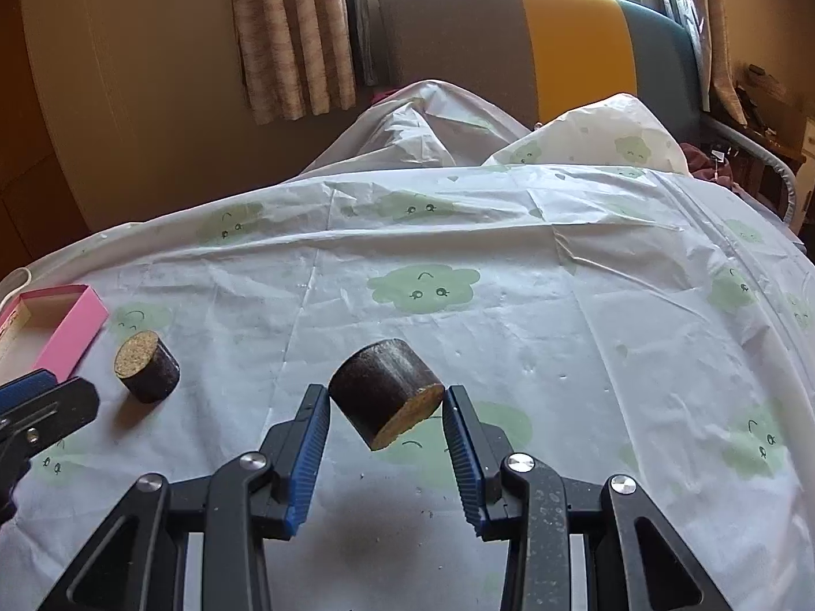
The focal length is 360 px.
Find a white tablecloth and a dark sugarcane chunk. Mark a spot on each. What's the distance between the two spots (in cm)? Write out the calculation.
White tablecloth: at (561, 337), depth ≈ 17.2 cm
Dark sugarcane chunk: at (382, 395), depth ≈ 10.5 cm
Gap in the image plane ≈ 9.5 cm
Depth gap = 17.2 - 10.5 = 6.7 cm
Straight-line distance = √(gap in the image plane² + depth gap²) = √(9.5² + 6.7²) = 11.6 cm
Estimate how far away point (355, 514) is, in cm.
11.9
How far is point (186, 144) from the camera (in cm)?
104.3
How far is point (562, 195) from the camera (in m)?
0.268
